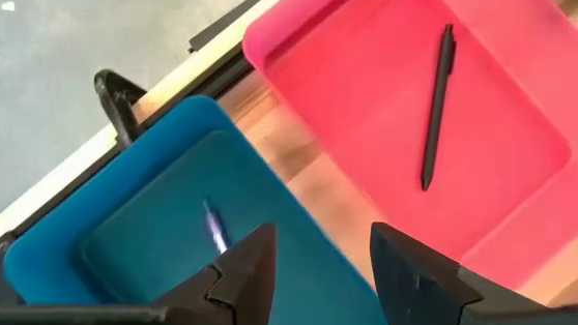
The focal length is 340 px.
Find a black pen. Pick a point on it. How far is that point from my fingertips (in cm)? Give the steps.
Where the fingertips would meet: pixel (329, 239), depth ≈ 11.0 cm
Black pen: pixel (446, 50), depth ≈ 28.8 cm
Forward = object depth - fingertip depth = 28.8 - 11.0 = 17.8 cm
Right of the fingertips ≈ 11.8 cm
Down from the fingertips ≈ -13.2 cm
Total distance = sqrt(forward^2 + right^2 + down^2) = sqrt(17.8^2 + 11.8^2 + (-13.2)^2) = 25.1 cm
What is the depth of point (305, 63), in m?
0.295
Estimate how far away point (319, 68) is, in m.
0.295
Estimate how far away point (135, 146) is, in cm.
23.5
